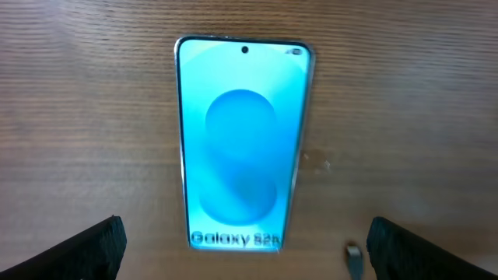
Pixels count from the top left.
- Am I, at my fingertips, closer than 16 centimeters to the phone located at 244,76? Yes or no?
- yes
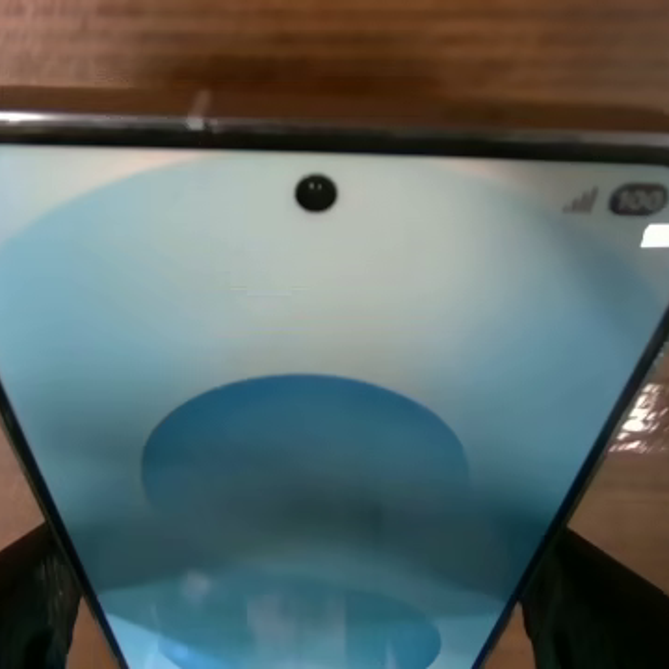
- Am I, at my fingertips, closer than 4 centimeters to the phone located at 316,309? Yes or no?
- no
